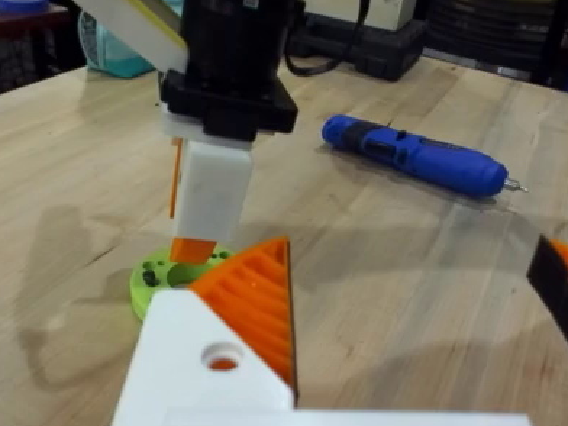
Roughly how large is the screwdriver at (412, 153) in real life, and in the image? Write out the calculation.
Actual size: about 20.9 cm
Opposite edges: (325, 124), (505, 184)
Apparent size = sqrt((505 - 325)^2 + (184 - 124)^2) = 190 px
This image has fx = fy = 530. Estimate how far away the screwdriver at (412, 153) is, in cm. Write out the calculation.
Depth = focal length * actual size / apparent size = 530 * 20.9 / 190 = 58.3 cm
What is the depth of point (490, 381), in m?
0.366
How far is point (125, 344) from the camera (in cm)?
36.1
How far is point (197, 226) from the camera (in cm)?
28.9
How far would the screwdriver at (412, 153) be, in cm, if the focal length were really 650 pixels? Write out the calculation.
Depth = focal length * actual size / apparent size = 650 * 20.9 / 190 = 71.5 cm
